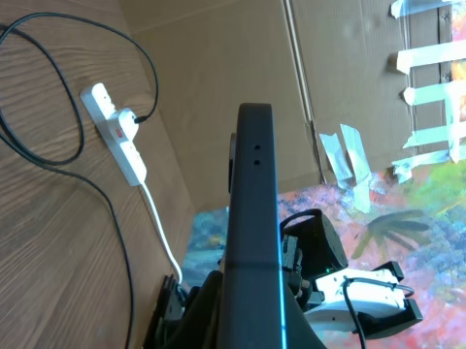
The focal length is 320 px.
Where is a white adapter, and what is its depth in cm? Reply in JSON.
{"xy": [114, 121], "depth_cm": 55.7}
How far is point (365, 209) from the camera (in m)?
1.121
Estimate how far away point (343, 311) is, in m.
0.492
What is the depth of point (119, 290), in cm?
51.3
